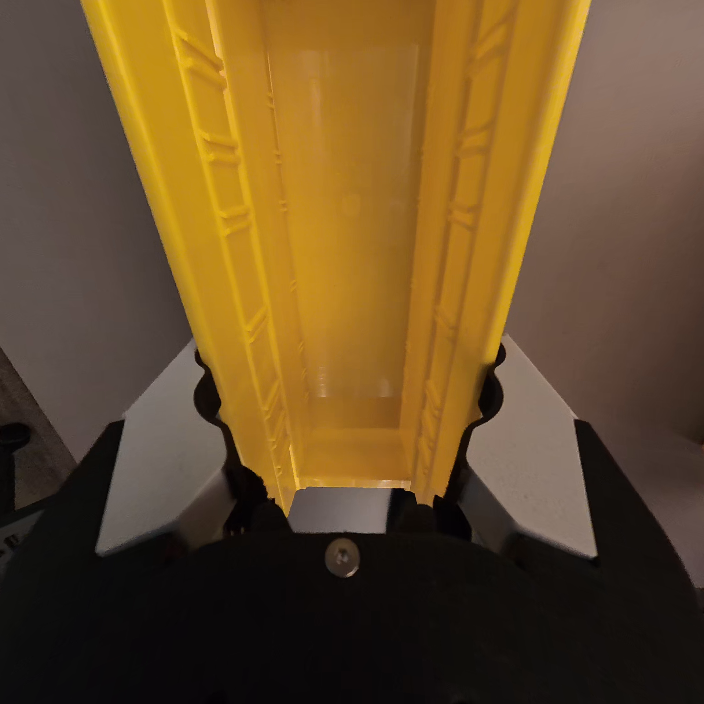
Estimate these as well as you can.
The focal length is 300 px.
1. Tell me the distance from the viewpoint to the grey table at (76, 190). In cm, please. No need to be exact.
17 centimetres.
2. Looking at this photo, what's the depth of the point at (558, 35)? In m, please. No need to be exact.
0.07 metres.
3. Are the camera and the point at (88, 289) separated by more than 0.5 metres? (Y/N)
N.
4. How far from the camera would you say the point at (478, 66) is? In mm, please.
97 millimetres.
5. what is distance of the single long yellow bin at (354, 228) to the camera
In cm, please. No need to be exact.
18 centimetres.
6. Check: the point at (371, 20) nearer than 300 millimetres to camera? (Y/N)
Y.
